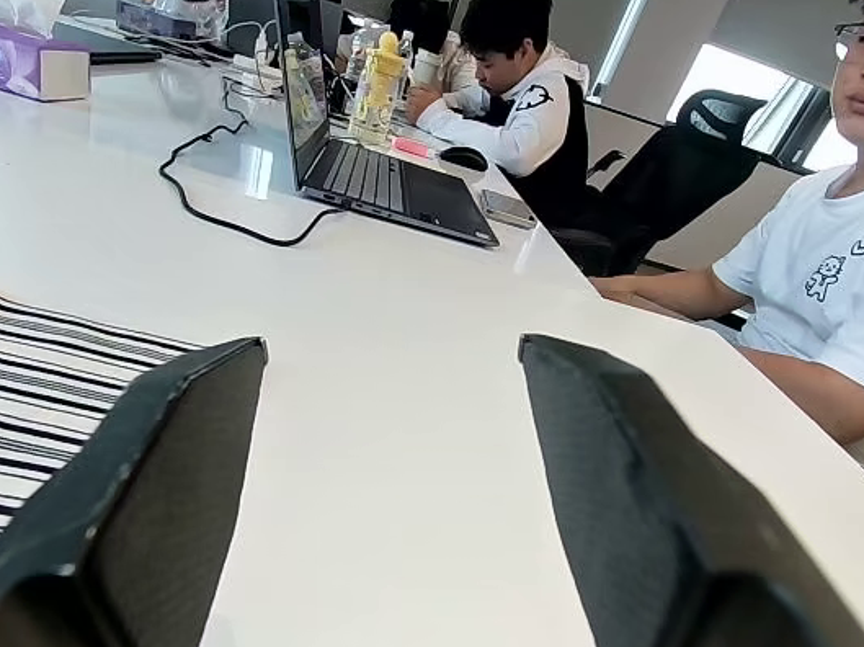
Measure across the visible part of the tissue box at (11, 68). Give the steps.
Actual size ≈ 7.0 cm
Edge pixels: (5, 91), (21, 33)
Size in the image = √((21 − 5)² + (91 − 33)²) = 60 px
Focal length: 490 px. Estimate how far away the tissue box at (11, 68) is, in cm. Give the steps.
Distance = focal length × actual size ÷ size in the image = 490 × 7.0 ÷ 60 = 57.2 cm
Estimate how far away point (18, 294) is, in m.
0.276
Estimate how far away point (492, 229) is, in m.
0.691
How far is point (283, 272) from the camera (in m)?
0.395
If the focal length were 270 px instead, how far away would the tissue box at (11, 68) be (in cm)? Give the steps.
Distance = focal length × actual size ÷ size in the image = 270 × 7.0 ÷ 60 = 31.5 cm
